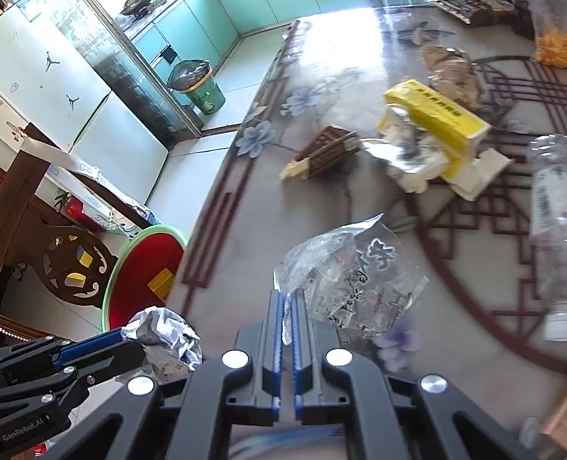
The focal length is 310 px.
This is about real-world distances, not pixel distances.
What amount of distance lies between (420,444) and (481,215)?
0.799 feet

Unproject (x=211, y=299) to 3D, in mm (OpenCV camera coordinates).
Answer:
(-76, 73, 311)

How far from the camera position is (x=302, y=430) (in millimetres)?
214

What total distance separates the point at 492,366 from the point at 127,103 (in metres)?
2.08

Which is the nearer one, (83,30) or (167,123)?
(83,30)

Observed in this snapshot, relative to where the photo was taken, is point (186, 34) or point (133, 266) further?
point (186, 34)

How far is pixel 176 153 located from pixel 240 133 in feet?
5.32

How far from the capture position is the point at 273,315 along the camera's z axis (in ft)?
0.35

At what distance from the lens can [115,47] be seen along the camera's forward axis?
1.28 meters

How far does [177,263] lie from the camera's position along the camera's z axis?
0.59 meters

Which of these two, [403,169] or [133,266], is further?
[133,266]

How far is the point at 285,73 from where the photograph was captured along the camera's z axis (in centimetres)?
46.7

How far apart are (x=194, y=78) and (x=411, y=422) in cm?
204.2

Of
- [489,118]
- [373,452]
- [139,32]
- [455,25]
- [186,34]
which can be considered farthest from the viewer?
[186,34]

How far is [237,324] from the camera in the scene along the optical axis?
0.936 feet

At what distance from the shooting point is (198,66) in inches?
68.39

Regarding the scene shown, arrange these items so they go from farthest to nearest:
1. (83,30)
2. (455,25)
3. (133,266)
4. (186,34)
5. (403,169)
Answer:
(186,34), (83,30), (133,266), (455,25), (403,169)

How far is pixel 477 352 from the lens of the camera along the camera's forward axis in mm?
190

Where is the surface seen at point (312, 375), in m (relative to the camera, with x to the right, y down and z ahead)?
(0.008, 0.041, 0.078)

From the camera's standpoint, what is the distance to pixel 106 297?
0.51 metres

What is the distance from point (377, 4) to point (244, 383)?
1.21 meters

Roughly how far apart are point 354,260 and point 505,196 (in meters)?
0.21

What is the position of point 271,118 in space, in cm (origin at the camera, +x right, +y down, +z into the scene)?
(-1.7, -16.0, 41.6)
